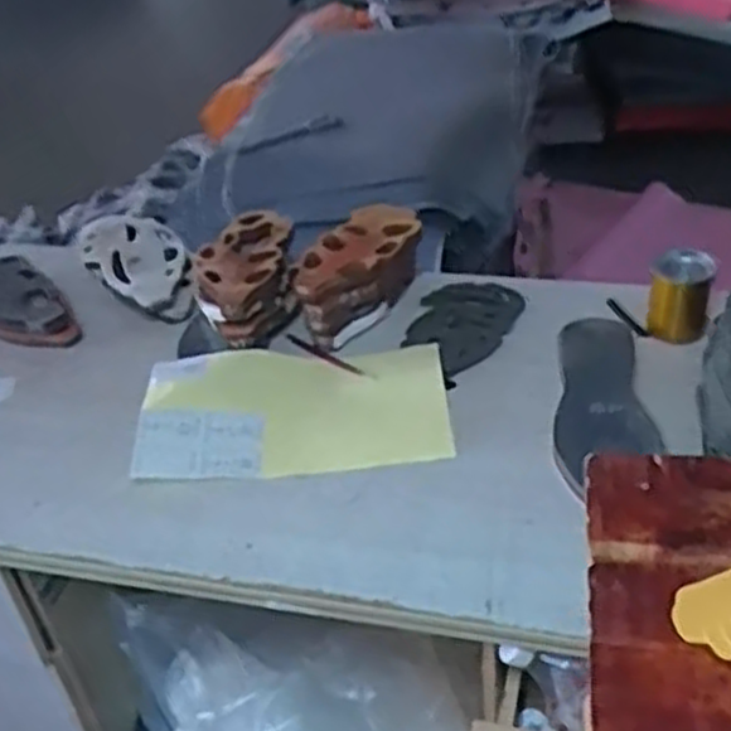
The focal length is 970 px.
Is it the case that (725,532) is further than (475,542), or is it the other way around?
(475,542)

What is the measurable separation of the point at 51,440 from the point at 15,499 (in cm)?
9.0

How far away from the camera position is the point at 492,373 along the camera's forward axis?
114.9 centimetres

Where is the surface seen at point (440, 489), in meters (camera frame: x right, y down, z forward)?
(0.077, 0.128, 0.995)

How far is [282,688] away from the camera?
121.0cm

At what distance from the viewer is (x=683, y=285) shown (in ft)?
3.651

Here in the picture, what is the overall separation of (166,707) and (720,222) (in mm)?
1663

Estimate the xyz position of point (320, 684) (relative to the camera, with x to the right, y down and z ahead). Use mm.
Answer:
(-56, 403, 1213)

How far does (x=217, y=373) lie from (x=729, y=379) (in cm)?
57.3

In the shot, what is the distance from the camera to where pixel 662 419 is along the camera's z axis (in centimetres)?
109.2

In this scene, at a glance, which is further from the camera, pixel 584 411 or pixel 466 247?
pixel 466 247

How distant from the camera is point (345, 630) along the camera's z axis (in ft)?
4.086

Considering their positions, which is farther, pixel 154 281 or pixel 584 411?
pixel 154 281

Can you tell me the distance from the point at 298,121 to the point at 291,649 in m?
1.100

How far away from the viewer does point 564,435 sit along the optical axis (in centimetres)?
103.1

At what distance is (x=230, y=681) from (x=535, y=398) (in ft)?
1.751

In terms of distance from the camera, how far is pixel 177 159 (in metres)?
2.627

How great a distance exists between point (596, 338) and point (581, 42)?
1872 mm

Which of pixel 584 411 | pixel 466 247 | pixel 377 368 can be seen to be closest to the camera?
pixel 584 411

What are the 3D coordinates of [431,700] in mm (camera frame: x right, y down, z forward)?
(86, 437, 1253)

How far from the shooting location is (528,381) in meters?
1.127

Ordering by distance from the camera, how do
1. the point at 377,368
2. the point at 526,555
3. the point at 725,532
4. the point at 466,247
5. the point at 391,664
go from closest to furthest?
the point at 725,532 < the point at 526,555 < the point at 377,368 < the point at 391,664 < the point at 466,247

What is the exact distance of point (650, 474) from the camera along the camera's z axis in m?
0.803
